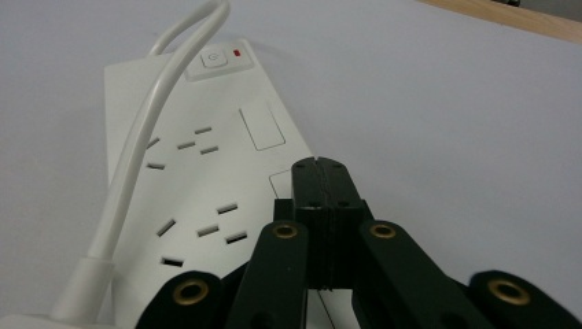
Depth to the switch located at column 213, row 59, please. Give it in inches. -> The switch located at column 213, row 59 sits about 6.6 in away.
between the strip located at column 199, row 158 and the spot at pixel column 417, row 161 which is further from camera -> The spot at pixel column 417, row 161, by depth.
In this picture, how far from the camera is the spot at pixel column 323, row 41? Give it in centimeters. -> That's 23.1 cm.
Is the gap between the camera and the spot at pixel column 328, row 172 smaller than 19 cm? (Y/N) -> Y.
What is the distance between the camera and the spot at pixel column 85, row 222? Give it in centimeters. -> About 13.5 cm.
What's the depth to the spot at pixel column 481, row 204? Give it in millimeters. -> The camera is 146 mm from the spot at pixel column 481, row 204.
